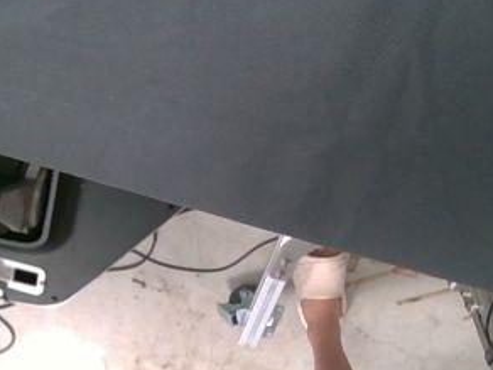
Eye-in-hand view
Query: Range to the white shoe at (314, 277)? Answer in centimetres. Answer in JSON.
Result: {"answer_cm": 134.3}
